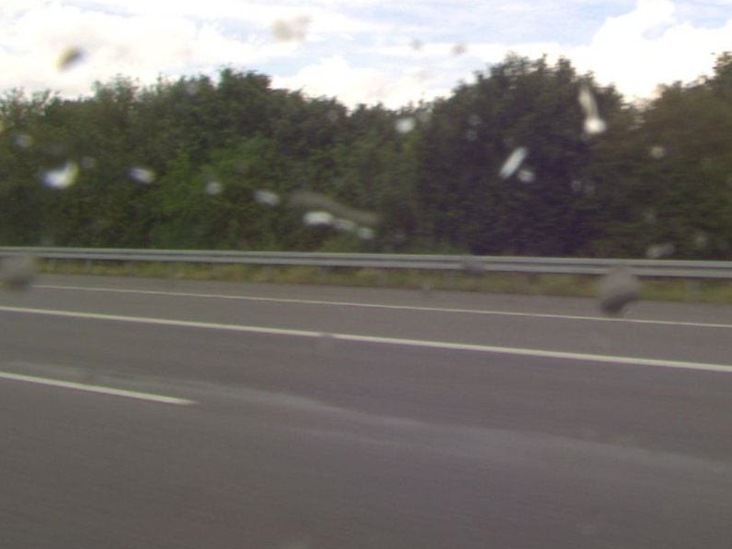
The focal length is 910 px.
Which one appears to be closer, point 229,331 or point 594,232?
point 229,331

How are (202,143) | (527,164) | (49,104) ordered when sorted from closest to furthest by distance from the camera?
1. (527,164)
2. (202,143)
3. (49,104)

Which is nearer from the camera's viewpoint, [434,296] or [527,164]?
[434,296]

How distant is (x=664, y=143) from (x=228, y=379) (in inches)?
820

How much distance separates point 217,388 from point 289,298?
9.62 meters

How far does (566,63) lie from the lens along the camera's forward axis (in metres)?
31.0

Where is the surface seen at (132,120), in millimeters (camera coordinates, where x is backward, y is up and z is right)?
(-47494, 7485, -11464)

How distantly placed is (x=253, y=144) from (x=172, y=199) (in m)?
4.24

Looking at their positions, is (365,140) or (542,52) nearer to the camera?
(542,52)

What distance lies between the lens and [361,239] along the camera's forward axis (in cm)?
3462

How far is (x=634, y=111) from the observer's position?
1106 inches

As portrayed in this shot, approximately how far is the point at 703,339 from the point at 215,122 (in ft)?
120

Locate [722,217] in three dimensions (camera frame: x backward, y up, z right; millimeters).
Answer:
(-26026, 1602, 10692)

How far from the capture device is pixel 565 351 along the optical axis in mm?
10214

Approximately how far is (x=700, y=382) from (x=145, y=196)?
40.2 metres

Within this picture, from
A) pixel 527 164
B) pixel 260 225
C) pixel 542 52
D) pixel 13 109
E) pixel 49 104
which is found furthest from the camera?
pixel 49 104

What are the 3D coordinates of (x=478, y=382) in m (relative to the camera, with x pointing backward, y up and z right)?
(-8.48, -0.96, 1.06)

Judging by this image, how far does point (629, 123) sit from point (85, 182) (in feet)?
93.7

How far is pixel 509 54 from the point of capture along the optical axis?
31.4 metres

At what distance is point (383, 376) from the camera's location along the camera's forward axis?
9.01 meters

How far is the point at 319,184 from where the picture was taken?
39935mm

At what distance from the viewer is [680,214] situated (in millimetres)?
27264

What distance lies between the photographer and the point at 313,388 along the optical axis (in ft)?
27.8
